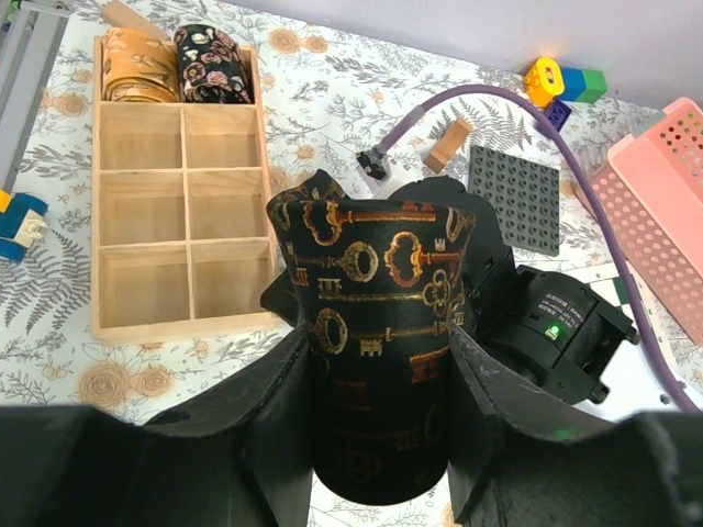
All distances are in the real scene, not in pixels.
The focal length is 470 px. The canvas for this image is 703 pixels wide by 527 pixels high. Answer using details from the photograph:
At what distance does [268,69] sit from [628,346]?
0.57 meters

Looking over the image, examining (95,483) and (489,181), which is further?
(489,181)

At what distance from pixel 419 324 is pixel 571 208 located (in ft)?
1.95

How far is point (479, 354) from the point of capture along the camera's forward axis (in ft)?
0.35

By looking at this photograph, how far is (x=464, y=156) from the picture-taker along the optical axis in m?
0.61

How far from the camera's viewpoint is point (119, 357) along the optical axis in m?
0.45

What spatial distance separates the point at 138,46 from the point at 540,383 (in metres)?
0.48

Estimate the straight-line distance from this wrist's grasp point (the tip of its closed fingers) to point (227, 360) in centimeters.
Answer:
35.5

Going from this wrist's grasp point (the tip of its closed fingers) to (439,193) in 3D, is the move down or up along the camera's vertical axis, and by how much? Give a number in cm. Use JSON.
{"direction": "up", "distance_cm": 6.3}

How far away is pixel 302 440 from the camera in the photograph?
101mm

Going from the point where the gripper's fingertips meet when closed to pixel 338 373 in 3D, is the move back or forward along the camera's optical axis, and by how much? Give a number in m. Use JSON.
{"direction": "back", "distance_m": 0.040}

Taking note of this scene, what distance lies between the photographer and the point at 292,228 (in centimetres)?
10.9

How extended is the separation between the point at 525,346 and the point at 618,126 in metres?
0.58

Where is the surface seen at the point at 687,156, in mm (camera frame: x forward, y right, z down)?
(658, 497, -159)

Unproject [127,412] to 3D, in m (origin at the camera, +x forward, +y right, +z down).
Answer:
(0.440, -0.201, 0.135)

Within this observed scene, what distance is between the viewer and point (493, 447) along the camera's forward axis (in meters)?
0.06

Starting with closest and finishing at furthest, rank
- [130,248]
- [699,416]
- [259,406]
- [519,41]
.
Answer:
[699,416], [259,406], [130,248], [519,41]

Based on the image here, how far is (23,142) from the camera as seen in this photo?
50.3 centimetres

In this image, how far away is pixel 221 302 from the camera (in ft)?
1.59

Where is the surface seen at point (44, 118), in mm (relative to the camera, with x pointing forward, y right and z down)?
(513, -317, -151)

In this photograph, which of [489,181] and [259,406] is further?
[489,181]

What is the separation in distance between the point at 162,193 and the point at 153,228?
0.04m

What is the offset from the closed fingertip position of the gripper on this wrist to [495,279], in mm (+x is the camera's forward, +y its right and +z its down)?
(152, 85, -10)

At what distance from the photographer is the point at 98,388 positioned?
17.36 inches

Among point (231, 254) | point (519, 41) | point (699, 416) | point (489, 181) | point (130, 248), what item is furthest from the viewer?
point (519, 41)

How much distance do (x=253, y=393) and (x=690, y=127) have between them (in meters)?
0.78

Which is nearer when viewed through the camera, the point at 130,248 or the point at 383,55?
the point at 130,248
